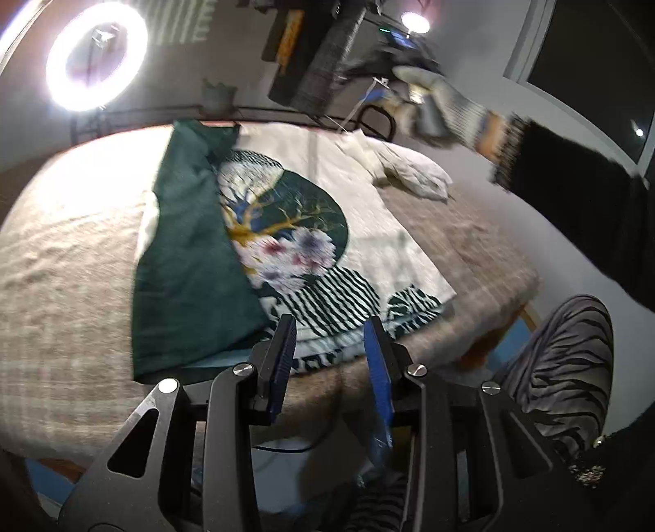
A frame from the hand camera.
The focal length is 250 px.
In this photo, of the surface at [453, 221] and the surface at [332, 220], the one closer to the camera is the surface at [332, 220].
Between the surface at [353, 329] and the surface at [163, 156], the one that lies farther from the camera is the surface at [163, 156].
The distance from the camera to the surface at [248, 309] is 9 inches.
